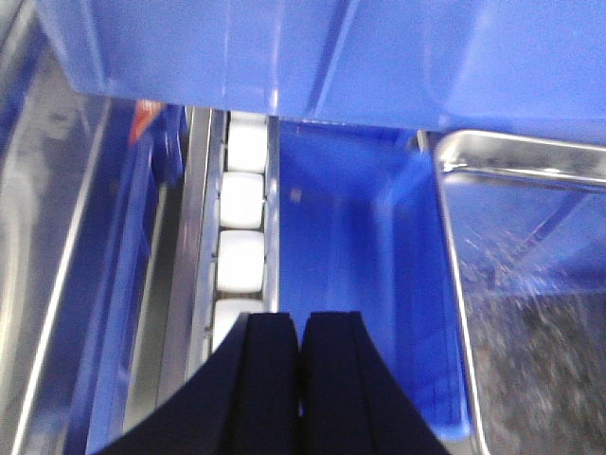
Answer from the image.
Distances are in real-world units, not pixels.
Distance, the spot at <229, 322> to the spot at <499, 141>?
About 199 mm
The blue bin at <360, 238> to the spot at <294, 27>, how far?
About 717 mm
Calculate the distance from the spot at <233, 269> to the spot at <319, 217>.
About 691 mm
